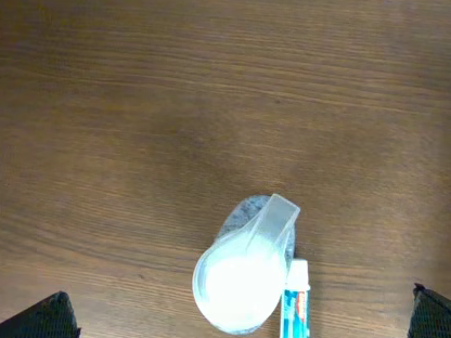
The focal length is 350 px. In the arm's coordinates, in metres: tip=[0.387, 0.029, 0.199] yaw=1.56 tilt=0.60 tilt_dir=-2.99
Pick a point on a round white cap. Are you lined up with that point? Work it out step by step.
Round white cap: at (296, 283)
Where the gripper would land if it went straight down: (255, 287)
Error right in the picture ≈ 0.019 m
Error up in the picture ≈ -0.017 m
Picture right, in the arm's axes = (cos(yaw), sin(yaw)) = (cos(1.56), sin(1.56)) = (0.011, 1.000)
Picture up, in the arm's axes = (-sin(yaw), cos(yaw)) = (-1.000, 0.011)
Move = error right × picture right + error up × picture up = 0.019 × (0.011, 1.000) + (-0.017) × (-1.000, 0.011) = (0.017, 0.019) m
New position = tip + move = (0.387, 0.029) + (0.017, 0.019) = (0.404, 0.048) m
Length of the move = √(0.017² + 0.019²) = 0.025 m
Lined up (within 0.02 m)? 0.025 ≥ 0.02, so no
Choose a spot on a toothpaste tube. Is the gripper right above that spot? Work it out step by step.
Toothpaste tube: at (294, 335)
Where the gripper would land if it went straight down: (255, 287)
Error right in the picture ≈ 0.018 m
Error up in the picture ≈ -0.057 m
Picture right, in the arm's axes = (cos(yaw), sin(yaw)) = (cos(1.56), sin(1.56)) = (0.011, 1.000)
Picture up, in the arm's axes = (-sin(yaw), cos(yaw)) = (-1.000, 0.011)
Move = error right × picture right + error up × picture up = 0.018 × (0.011, 1.000) + (-0.057) × (-1.000, 0.011) = (0.057, 0.017) m
New position = tip + move = (0.387, 0.029) + (0.057, 0.017) = (0.444, 0.046) m
Length of the move = √(0.057² + 0.017²) = 0.059 m
Lined up (within 0.02 m)? 0.059 ≥ 0.02, so no
